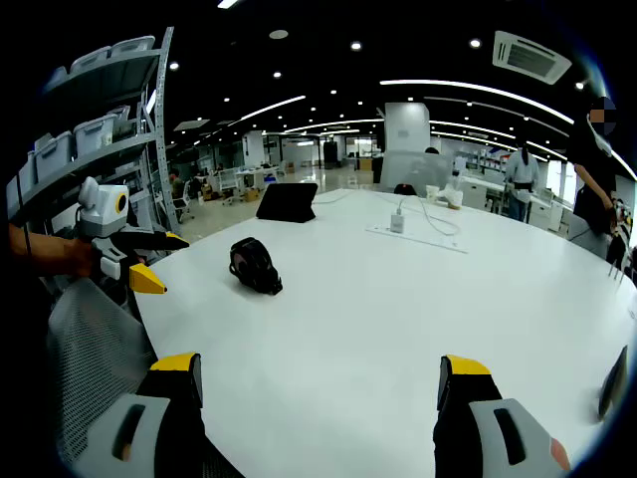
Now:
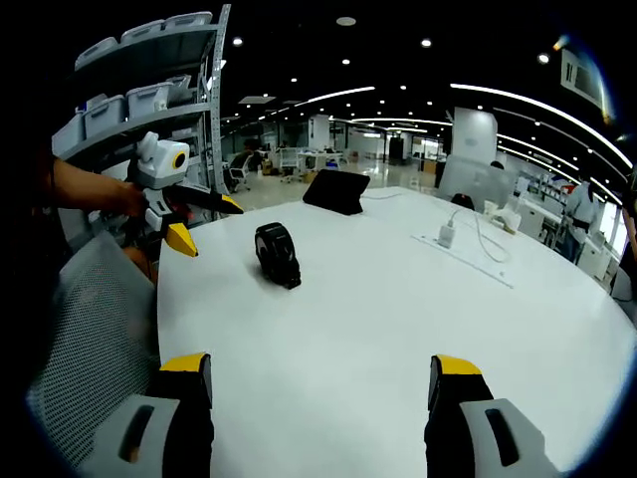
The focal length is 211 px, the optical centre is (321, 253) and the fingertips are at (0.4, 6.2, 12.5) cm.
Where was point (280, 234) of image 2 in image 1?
[256, 247]
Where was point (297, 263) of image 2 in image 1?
[275, 270]
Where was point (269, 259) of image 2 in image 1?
[249, 272]
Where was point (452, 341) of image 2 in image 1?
[429, 318]
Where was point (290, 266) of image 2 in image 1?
[269, 274]
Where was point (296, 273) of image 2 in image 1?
[277, 279]
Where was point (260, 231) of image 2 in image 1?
[236, 248]
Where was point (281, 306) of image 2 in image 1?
[268, 312]
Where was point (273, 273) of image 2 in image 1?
[255, 283]
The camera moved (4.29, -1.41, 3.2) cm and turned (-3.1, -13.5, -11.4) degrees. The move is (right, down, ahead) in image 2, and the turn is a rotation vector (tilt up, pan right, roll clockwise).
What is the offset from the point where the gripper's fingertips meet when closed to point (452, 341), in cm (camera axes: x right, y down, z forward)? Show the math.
In image 1: (429, 318)
Lens distortion: too large to triangulate
Depth: about 22.9 cm
Right of the camera: about 17.8 cm
Down from the camera: about 11.8 cm
Offset = (right, down, depth) - fingertips = (17.8, 11.8, 22.9) - (0.4, 6.2, 12.5) = (17.4, 5.6, 10.4) cm
Between the fingers? no
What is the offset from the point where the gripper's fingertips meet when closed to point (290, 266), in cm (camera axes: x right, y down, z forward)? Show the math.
In image 1: (269, 274)
Lens distortion: small
Corrected for the turn = (269, 274) rotated by (3.1, 13.5, 11.4) degrees = (318, 257)
Shift in x = 318 - 290 = 28 px
Pixels from centre = 318 - 321 = -3 px
Depth = (focal length * move right - pixels from centre * move ahead) / shift = (211 * 4.29 - (-3) * 3.2) / 28 = (905.19 - (-9.6)) / 28 = 914.79 / 28 = 32.7 cm
Right of the camera = (x - centre x) * depth / focal length = (290 - 321) * 32.7 / 211 = -4.8 cm
Down from the camera = (y - centre y) * depth / focal length = (266 - 253) * 32.7 / 211 = 2.0 cm
Offset = (right, down, depth) - fingertips = (-4.8, 2.0, 32.7) - (0.4, 6.2, 12.5) = (-5.2, -4.2, 20.2) cm
Between the fingers? no
